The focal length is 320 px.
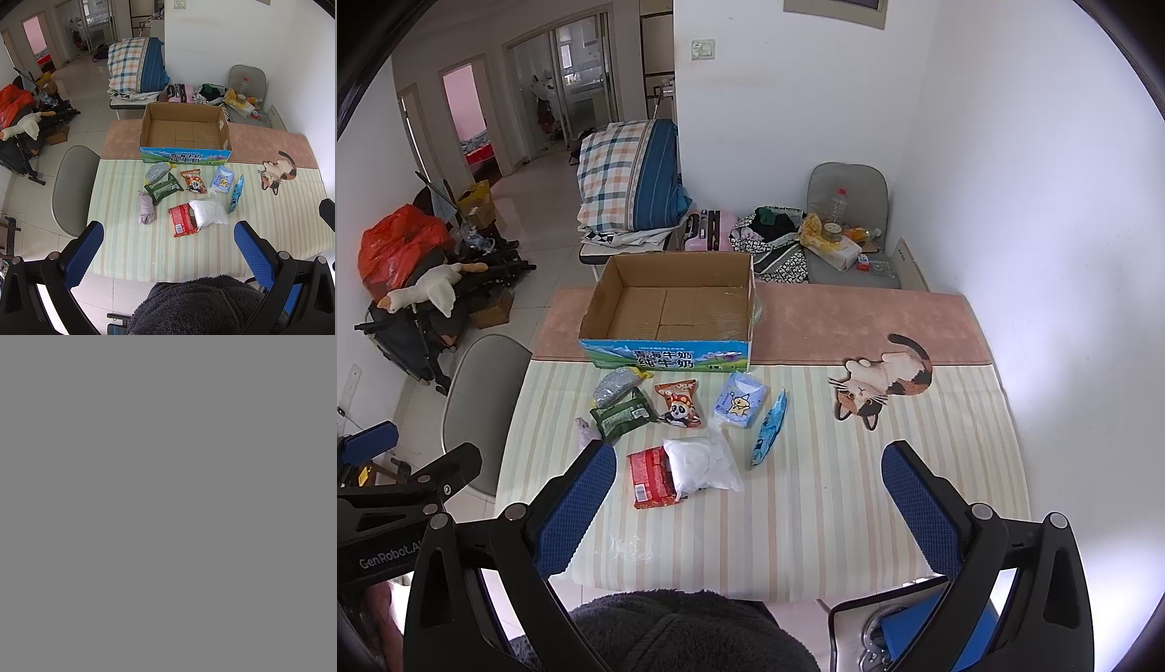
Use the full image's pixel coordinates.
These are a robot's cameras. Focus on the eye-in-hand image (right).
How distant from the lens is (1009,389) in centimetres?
62.3

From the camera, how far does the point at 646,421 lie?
1.880 feet

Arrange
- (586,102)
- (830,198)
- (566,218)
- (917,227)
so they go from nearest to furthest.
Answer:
(917,227) → (830,198) → (566,218) → (586,102)

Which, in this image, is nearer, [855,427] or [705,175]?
[855,427]

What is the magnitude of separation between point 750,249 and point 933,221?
75.8cm

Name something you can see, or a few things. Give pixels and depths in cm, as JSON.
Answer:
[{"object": "red packet", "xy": [650, 476], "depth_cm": 49.7}, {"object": "white pouch", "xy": [703, 464], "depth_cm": 48.9}, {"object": "open cardboard box", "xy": [667, 315], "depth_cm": 71.9}]

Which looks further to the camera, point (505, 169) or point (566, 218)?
point (505, 169)

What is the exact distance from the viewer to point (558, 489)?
0.257 ft

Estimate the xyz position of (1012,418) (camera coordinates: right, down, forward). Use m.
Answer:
(0.678, 0.175, 0.597)

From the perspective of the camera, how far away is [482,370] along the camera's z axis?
1.730 ft

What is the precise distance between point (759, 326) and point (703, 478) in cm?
36.3

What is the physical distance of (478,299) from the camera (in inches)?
59.70

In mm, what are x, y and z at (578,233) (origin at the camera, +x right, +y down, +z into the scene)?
(-1311, -901, 2087)

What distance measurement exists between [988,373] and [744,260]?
2.297 feet

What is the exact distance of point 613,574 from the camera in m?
0.417

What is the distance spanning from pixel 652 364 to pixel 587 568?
1.391ft

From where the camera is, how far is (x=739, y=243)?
127.3 cm

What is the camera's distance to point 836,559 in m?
0.452
